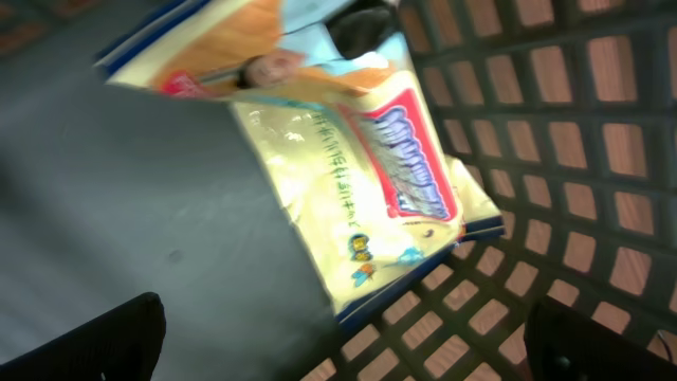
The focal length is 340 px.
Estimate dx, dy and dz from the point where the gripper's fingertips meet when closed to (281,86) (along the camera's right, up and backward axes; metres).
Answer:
(-0.020, 0.072, -0.030)

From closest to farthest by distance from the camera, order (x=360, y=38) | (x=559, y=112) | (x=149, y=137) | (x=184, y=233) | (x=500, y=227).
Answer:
1. (x=360, y=38)
2. (x=559, y=112)
3. (x=149, y=137)
4. (x=184, y=233)
5. (x=500, y=227)

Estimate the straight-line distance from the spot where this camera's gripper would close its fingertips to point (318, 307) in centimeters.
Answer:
15.3

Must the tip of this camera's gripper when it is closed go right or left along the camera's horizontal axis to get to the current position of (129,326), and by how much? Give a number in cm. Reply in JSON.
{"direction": "left", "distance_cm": 4.8}

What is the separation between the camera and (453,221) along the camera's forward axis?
0.183 m

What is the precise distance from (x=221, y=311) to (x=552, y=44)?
0.222m

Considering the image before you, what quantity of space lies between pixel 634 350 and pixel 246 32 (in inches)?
5.23

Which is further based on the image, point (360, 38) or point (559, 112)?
point (559, 112)

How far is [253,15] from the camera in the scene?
11.9 centimetres

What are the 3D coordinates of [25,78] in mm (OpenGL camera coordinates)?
(-135, 49, -147)

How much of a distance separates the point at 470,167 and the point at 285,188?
0.123 meters

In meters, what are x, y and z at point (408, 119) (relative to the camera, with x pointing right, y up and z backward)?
(0.027, 0.028, -0.133)

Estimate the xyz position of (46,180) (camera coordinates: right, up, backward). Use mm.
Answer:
(-141, 5, -163)

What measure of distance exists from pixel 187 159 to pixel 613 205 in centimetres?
21.2

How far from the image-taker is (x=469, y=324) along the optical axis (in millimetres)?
207

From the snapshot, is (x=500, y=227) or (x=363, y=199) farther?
(x=500, y=227)

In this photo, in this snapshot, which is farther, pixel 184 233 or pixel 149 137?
pixel 184 233

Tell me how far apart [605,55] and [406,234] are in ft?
0.391

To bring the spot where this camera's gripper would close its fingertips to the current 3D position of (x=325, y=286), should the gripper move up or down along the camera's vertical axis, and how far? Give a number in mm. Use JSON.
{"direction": "down", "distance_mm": 25}

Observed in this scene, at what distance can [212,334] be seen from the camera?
0.216 metres

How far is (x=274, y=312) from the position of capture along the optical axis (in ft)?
0.749

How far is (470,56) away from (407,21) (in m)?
0.042

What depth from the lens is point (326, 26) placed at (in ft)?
0.380

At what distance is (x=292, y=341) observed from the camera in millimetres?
238

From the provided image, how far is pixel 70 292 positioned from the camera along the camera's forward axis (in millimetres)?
180

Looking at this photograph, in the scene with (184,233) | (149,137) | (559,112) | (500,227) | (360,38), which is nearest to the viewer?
(360,38)

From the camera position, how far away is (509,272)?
213 millimetres
